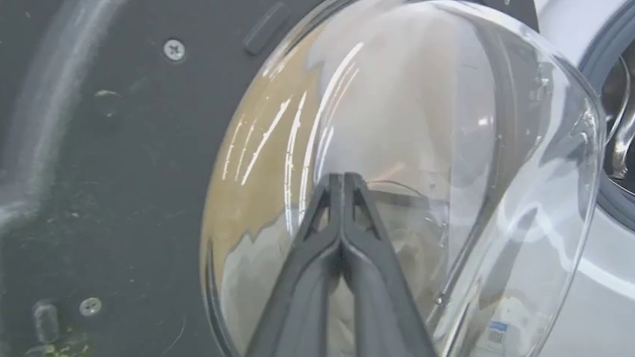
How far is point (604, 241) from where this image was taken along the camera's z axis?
44.0 cm

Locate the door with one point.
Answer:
(100,127)

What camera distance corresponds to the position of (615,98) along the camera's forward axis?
2.130ft

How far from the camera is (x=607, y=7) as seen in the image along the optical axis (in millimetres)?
342

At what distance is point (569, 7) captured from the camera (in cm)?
35.7

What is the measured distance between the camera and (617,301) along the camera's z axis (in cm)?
44.2

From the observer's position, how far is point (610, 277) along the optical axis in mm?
449

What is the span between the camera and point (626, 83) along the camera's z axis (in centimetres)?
63.6

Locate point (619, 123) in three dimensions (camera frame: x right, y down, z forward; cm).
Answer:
(60.6, -10.9, 66.9)

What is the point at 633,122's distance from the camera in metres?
0.658
